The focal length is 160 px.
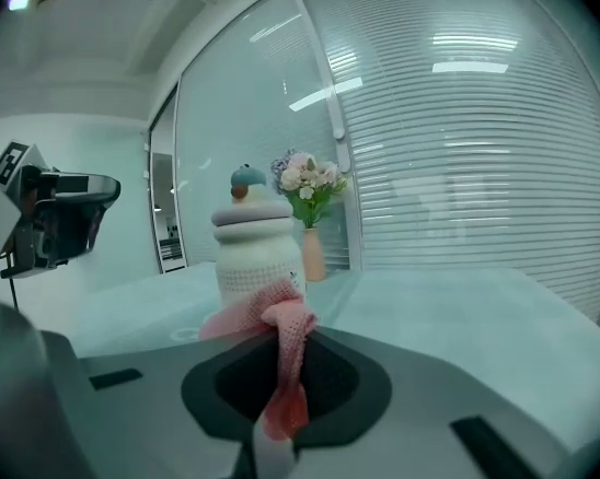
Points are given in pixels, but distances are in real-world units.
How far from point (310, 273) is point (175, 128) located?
1393 millimetres

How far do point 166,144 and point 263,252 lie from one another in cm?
246.2

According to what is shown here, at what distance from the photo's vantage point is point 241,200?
0.385 ft

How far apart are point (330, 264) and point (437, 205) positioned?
0.340 meters

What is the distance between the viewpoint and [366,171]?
16.34 inches

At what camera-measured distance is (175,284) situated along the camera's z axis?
0.468 m

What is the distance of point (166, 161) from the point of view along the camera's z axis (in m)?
1.650

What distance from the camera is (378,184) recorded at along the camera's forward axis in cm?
40.7

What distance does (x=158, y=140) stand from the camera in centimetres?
143.8

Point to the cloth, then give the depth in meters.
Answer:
(288, 335), 0.089 meters

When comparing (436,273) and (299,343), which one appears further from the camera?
(436,273)

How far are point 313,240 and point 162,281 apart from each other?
0.599 meters

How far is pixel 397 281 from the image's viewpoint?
1.080 feet

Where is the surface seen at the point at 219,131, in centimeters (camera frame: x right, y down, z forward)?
(-38.9, -53.5, 67.4)

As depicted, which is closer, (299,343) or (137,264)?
(299,343)

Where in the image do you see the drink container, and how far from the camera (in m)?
(255, 261), 0.105 m

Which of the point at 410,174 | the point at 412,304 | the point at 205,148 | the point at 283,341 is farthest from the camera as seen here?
the point at 205,148

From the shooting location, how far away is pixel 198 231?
2.839 ft

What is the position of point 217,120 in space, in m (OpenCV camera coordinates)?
(-0.411, -0.608, 0.675)
